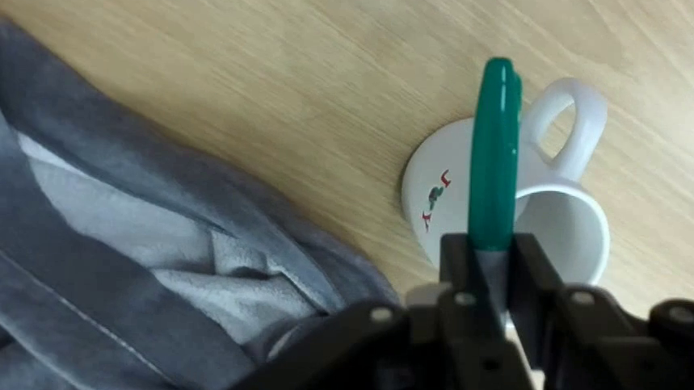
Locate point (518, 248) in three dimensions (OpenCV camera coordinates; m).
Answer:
(0.046, 0.014, 0.155)

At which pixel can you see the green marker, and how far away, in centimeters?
(494,160), 15.9 centimeters

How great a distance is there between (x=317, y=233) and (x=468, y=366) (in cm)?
28.6

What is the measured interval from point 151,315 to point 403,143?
186 millimetres

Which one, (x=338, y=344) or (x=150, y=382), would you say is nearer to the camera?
(x=338, y=344)

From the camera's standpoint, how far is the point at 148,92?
34.6 centimetres

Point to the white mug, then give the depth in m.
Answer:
[443, 168], 0.353 m

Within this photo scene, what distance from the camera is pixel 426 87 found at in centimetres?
37.1

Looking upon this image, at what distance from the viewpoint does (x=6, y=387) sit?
31.0cm

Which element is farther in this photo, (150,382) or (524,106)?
(524,106)

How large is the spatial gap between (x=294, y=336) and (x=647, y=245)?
28.2cm

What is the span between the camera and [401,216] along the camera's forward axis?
40.4 cm

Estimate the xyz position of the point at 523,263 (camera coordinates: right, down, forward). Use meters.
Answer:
(0.045, 0.017, 0.147)

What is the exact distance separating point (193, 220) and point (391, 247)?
0.135 meters

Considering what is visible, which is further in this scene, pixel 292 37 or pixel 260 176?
pixel 260 176

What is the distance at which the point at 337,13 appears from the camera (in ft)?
1.130

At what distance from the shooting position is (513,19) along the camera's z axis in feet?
1.189

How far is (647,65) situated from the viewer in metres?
0.389

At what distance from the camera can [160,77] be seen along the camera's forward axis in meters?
0.344
